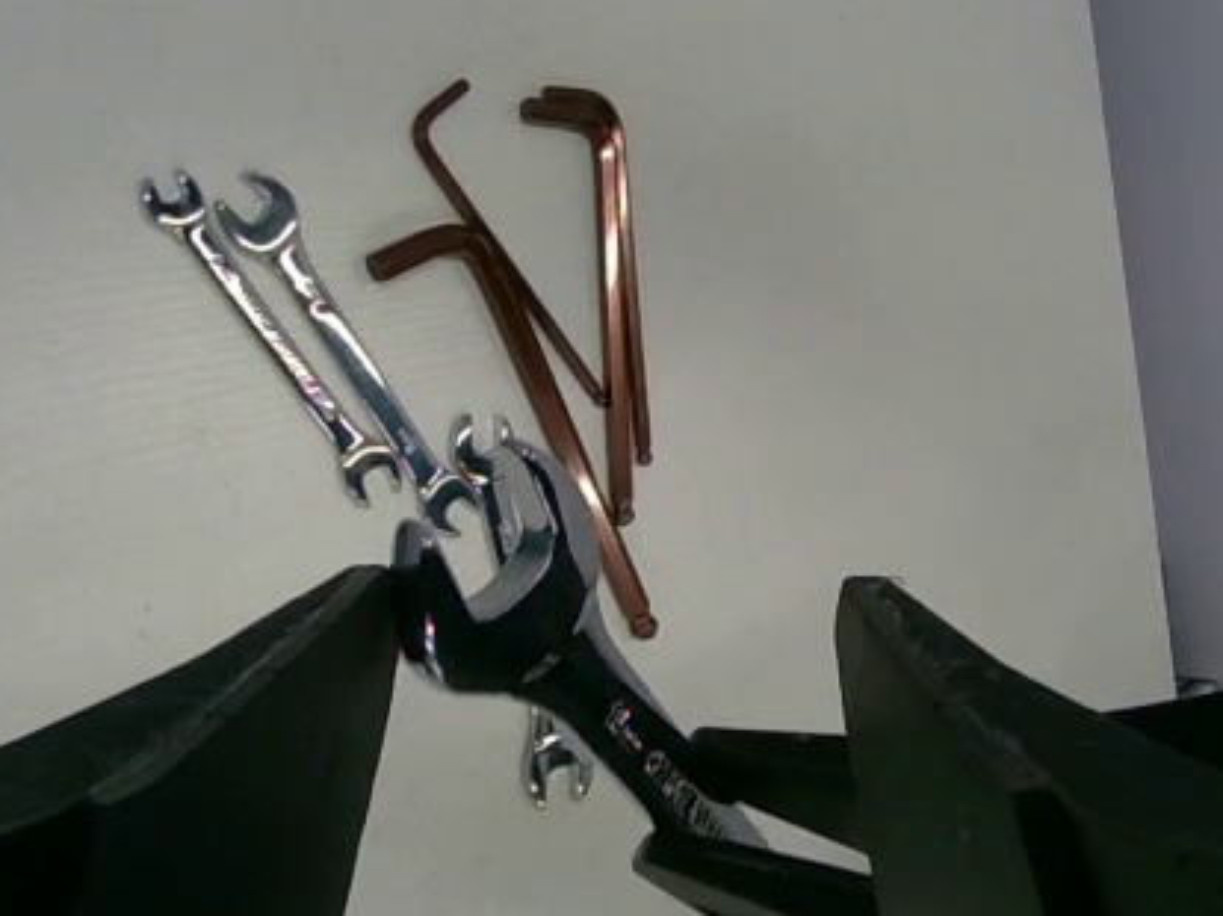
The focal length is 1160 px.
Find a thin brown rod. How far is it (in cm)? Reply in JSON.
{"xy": [459, 240], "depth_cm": 39.2}
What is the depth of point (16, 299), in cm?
31.3
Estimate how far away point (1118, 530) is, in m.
0.693
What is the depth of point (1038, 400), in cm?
63.6
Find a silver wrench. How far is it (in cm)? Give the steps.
Position in the image: (184, 217)
Edge pixels: (173, 199), (371, 472)
Apparent span = √((371 − 173)² + (472 − 199)²) = 337 px
Real span ≈ 10.2 cm
Depth = focal length × real span / apparent span = 1160 × 10.2 / 337 = 35.1 cm
